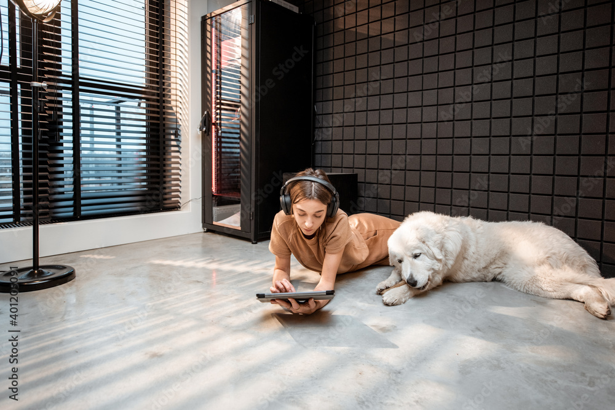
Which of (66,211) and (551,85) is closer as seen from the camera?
(551,85)

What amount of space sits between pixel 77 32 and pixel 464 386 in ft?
11.4

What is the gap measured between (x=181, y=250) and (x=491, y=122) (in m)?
2.56

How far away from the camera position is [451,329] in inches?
64.8

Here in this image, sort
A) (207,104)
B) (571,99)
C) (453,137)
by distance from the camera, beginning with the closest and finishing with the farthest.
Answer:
(571,99)
(453,137)
(207,104)

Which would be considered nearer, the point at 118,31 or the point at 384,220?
the point at 384,220

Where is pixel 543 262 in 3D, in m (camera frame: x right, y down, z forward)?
(1.28, 0.31, 2.05)

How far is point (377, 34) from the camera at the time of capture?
3359 millimetres

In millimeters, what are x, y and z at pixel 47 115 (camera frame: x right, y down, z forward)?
(-1962, -678, 2865)

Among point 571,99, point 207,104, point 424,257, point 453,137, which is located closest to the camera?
point 424,257

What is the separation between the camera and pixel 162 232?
353 centimetres

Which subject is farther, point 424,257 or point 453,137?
point 453,137

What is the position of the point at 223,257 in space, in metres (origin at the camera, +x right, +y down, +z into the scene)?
(-0.63, 0.40, 2.83)

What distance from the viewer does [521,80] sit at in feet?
8.62

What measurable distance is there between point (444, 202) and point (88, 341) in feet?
8.40

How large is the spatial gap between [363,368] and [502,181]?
2.04 metres

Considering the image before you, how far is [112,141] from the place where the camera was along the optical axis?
326 cm

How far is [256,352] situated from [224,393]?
265 mm

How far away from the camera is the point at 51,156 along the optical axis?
2.89 metres

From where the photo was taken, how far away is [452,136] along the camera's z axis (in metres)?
2.98

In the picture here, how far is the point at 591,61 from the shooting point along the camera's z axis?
7.75 feet

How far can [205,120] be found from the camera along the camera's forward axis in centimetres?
364

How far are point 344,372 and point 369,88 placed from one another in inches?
108
